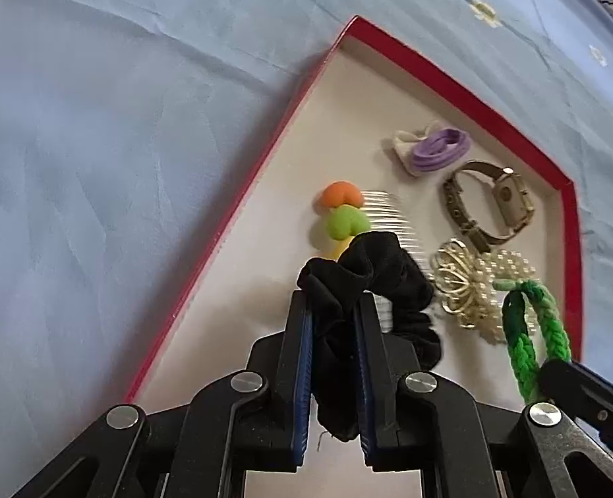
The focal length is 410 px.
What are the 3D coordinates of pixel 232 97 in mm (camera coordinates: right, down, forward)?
(-39, -77, 196)

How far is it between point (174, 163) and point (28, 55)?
0.335 feet

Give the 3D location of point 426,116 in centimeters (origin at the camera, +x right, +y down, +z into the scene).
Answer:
(7.9, -8.7, 25.1)

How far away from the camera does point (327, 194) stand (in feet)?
0.623

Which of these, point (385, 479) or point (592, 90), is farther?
point (592, 90)

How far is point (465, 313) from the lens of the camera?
0.203 m

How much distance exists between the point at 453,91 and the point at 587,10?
66.0cm

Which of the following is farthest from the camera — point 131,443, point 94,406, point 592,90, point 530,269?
point 592,90

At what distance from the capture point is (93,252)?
0.145m

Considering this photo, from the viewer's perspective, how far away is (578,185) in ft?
1.020

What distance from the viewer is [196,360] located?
0.481 feet

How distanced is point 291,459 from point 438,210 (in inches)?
7.37

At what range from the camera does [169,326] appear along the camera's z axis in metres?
0.137

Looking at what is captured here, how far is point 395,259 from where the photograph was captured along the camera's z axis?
0.126m

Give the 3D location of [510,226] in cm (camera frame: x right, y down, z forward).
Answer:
(13.4, -1.2, 24.5)

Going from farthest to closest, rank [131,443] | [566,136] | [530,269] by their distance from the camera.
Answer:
1. [566,136]
2. [530,269]
3. [131,443]

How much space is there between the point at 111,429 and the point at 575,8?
0.859 metres

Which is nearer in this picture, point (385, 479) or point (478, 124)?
point (385, 479)

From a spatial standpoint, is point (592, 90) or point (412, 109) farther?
point (592, 90)

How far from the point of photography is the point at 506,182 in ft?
0.800

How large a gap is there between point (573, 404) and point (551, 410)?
0.358ft

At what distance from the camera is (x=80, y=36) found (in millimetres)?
168

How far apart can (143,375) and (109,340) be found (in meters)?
0.022
